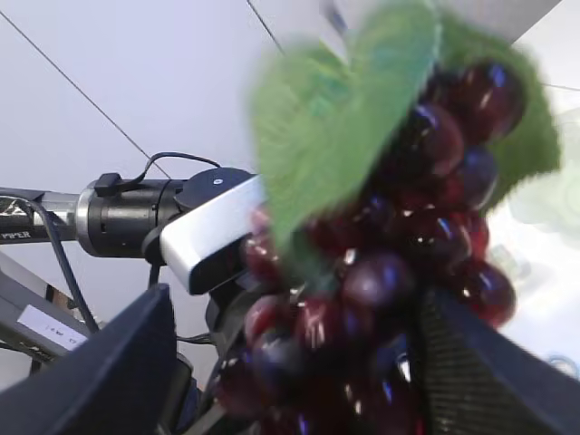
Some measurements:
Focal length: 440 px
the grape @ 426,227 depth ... 11 cm.
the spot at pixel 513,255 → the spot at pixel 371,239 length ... 53 cm.
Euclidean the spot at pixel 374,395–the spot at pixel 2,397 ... 8 cm.
